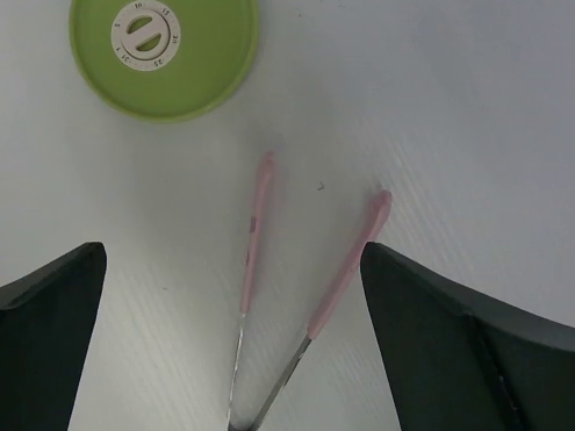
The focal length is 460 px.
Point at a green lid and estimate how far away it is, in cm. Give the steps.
Position in the image: (163, 22)
Endpoints: (70, 24), (257, 24)
Span in pixels = 257 - 70 = 187 px
Actual span ≈ 11.3 cm
Depth = focal length × actual span / span in pixels = 460 × 11.3 / 187 = 27.8 cm
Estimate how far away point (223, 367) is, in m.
0.292
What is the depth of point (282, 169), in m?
0.282
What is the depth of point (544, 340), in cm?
7.1
